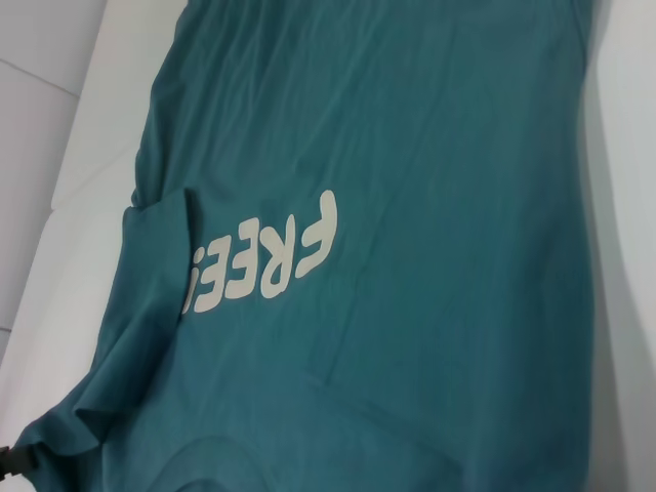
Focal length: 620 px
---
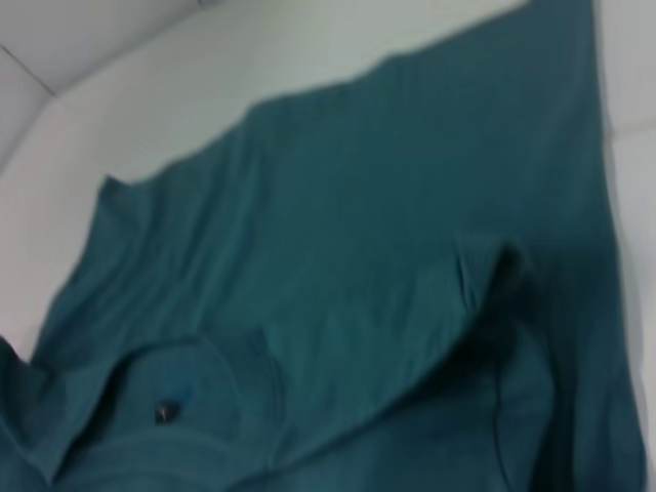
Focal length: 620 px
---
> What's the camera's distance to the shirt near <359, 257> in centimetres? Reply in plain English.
Approximately 40.9 centimetres.
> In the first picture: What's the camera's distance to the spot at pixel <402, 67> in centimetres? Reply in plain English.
34.2 centimetres.
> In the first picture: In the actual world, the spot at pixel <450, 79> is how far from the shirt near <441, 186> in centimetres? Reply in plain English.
Looks like 5.7 centimetres.
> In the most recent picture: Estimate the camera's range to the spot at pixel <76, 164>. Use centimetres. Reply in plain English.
About 85.5 centimetres from the camera.
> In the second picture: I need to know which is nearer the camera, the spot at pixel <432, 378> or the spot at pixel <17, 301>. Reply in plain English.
Should be the spot at pixel <432, 378>.
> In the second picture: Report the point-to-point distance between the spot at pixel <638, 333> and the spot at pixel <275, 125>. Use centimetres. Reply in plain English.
About 39.9 centimetres apart.
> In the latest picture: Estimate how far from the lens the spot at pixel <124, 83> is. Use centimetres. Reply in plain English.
About 95.9 centimetres.
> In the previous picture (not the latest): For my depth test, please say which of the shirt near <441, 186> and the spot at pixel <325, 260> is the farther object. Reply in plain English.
The spot at pixel <325, 260> is farther.
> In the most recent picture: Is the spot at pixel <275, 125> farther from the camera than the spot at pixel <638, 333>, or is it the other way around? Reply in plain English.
My answer is the spot at pixel <275, 125>.
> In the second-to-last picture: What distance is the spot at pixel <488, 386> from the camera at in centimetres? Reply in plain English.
23.3 centimetres.
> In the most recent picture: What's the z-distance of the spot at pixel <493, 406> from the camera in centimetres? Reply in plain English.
Maybe 28.7 centimetres.
